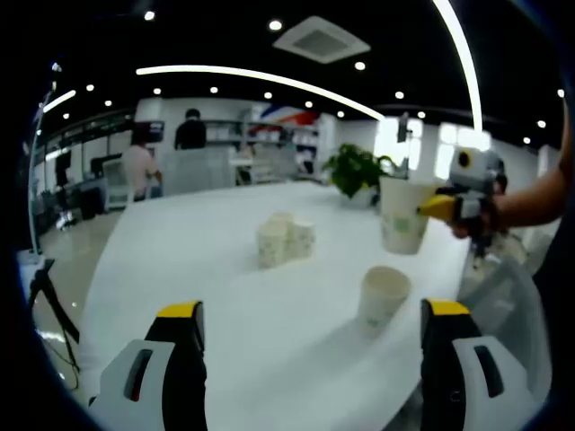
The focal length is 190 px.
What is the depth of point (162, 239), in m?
0.450
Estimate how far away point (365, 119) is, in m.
5.703
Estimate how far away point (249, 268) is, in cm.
39.8
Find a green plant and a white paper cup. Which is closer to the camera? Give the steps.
Green plant: pixel (354, 166), depth ≈ 77.7 cm
White paper cup: pixel (272, 233), depth ≈ 39.2 cm
Comparison: 39.2 < 77.7
Answer: white paper cup
